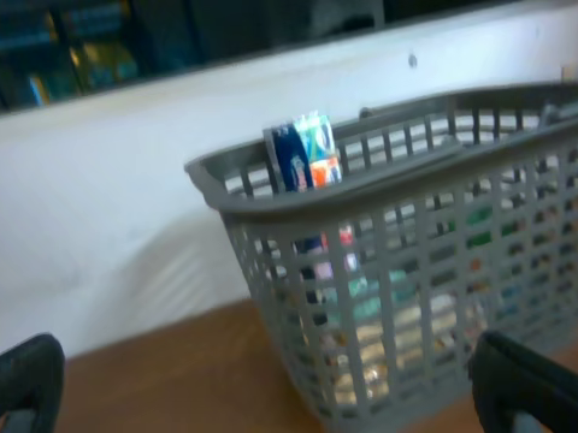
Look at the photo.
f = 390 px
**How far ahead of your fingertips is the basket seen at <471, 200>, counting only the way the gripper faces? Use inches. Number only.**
8.1

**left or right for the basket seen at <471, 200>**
right

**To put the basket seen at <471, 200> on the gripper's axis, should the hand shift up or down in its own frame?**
down

